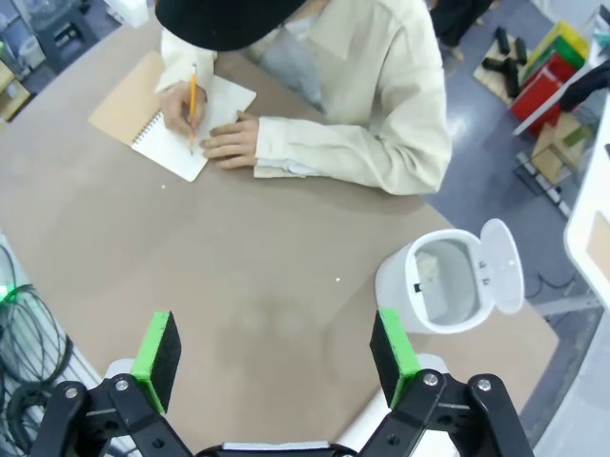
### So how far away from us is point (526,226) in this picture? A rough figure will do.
approximately 159 cm

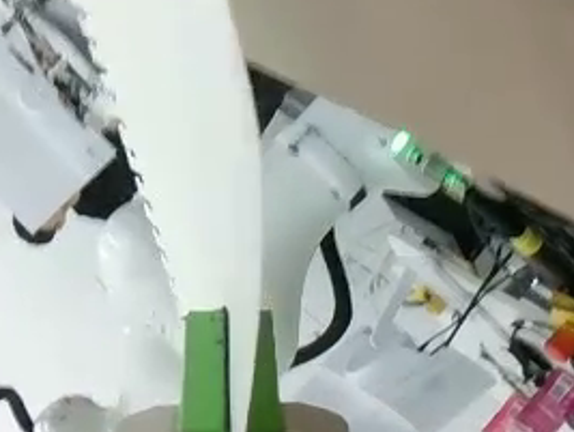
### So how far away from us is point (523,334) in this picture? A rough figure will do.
approximately 109 cm

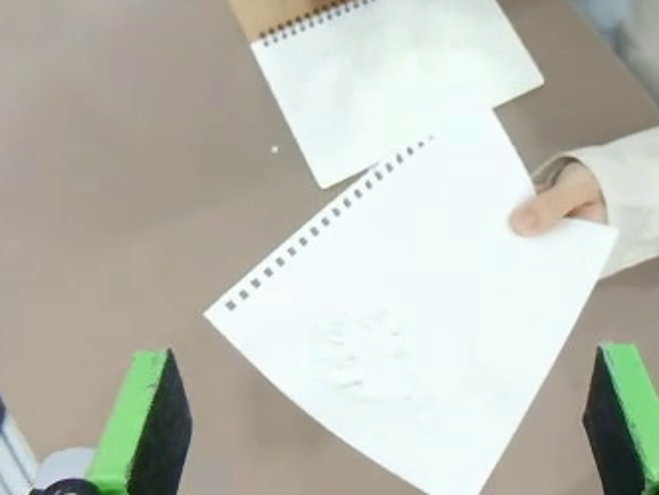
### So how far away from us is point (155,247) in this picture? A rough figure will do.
approximately 56 cm

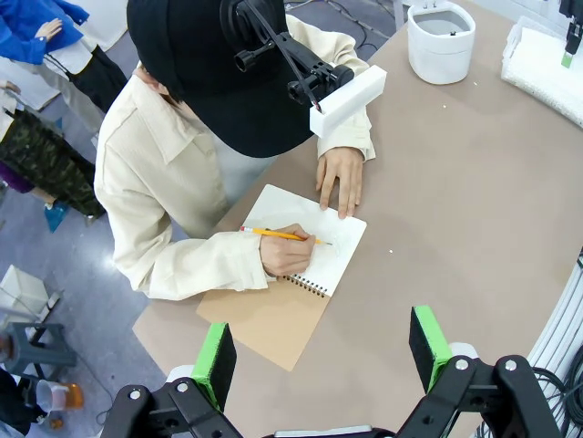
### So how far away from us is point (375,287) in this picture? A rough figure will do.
approximately 51 cm

